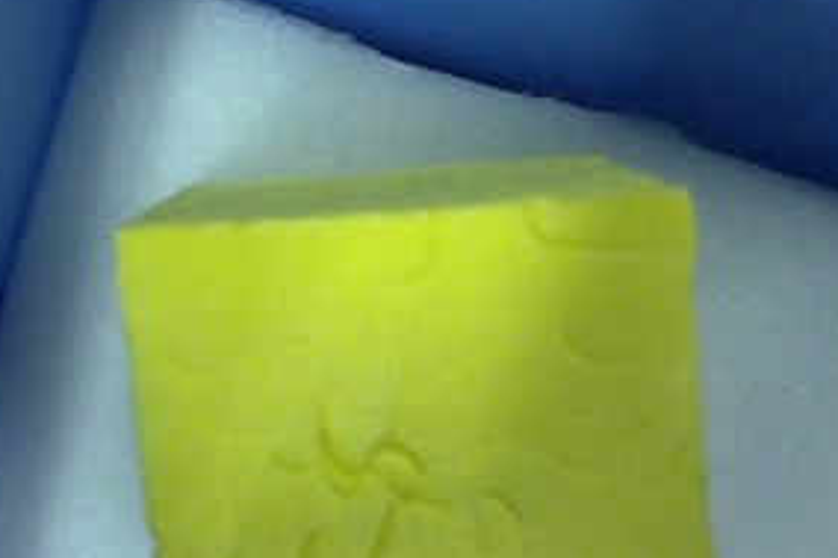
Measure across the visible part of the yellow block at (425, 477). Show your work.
Real span ≈ 5.4 cm
Edge pixels: (149, 503), (699, 453)
Span in pixels = sqrt((699 - 149)^2 + (503 - 453)^2) = 552 px
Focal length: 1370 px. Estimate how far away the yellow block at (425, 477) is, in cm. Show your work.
Distance = focal length * real span / span in pixels = 1370 * 5.4 / 552 = 13.4 cm
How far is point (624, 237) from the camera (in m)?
0.134
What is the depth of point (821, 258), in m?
0.190
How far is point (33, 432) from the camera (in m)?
0.191
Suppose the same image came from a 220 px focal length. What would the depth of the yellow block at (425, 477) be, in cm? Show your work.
Distance = focal length * real span / span in pixels = 220 * 5.4 / 552 = 2.2 cm
